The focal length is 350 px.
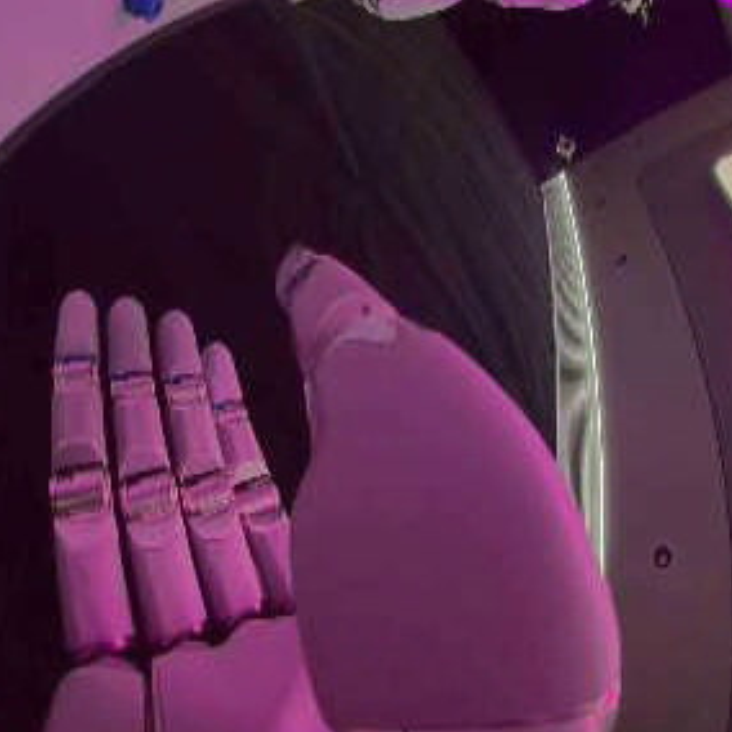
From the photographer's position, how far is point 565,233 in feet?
7.636

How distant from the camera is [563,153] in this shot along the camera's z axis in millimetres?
2471

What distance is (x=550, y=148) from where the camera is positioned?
8.083 feet

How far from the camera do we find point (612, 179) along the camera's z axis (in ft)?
7.062

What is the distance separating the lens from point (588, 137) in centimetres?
232.7

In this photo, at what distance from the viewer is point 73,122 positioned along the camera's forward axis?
15.6 cm

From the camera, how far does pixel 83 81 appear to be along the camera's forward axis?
15.6 centimetres

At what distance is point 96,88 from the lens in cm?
16.9

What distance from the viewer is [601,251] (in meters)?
2.071
